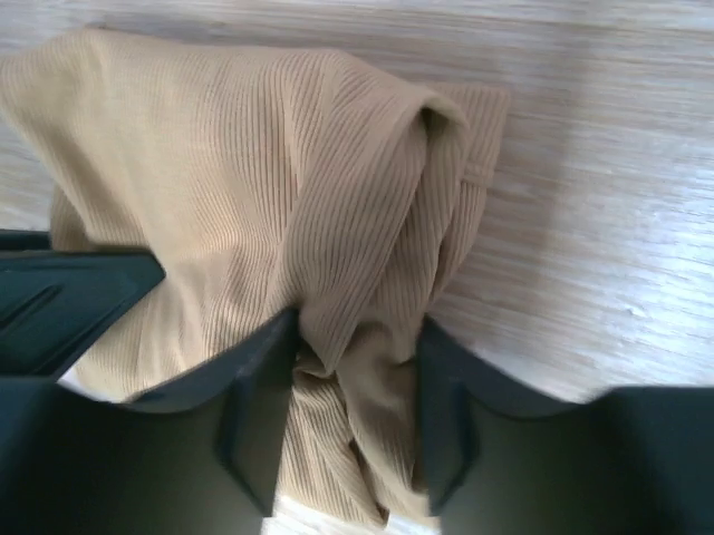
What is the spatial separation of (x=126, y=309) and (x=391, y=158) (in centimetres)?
12.5

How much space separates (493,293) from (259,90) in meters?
0.091

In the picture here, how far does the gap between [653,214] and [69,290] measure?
186mm

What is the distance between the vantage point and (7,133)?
205mm

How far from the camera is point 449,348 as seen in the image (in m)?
0.106

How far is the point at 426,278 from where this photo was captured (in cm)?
12.0

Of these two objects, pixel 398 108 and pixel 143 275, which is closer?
pixel 398 108

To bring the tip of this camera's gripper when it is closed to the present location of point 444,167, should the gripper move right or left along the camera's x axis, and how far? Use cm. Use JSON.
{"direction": "right", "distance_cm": 2.4}

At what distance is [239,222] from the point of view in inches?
5.66

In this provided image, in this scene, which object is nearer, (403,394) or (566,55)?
(566,55)

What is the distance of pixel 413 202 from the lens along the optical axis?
0.372 feet

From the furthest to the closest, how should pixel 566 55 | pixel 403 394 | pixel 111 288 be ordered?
pixel 111 288 > pixel 403 394 > pixel 566 55

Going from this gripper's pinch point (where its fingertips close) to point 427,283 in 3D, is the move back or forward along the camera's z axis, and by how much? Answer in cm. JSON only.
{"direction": "back", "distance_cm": 2.8}

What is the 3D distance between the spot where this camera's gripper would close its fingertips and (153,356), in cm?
8.3

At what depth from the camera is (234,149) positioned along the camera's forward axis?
0.129m

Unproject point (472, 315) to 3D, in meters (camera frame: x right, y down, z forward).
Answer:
(0.036, 0.016, 0.140)

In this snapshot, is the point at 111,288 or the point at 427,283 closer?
the point at 427,283

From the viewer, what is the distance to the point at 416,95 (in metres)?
0.104

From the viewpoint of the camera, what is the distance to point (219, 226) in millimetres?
148

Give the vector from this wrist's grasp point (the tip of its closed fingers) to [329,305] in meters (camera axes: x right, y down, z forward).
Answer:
(-0.005, -0.007, -0.028)

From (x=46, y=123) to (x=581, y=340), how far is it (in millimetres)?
192

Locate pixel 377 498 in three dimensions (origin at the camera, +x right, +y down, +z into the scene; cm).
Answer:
(0.7, 8.1, 15.1)

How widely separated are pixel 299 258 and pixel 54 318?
0.102 metres

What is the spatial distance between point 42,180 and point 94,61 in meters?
0.097

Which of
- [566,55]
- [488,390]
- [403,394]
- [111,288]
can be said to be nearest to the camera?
[488,390]

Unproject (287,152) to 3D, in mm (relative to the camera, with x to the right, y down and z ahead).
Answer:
(-20, -33, 125)

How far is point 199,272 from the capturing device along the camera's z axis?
15.8cm
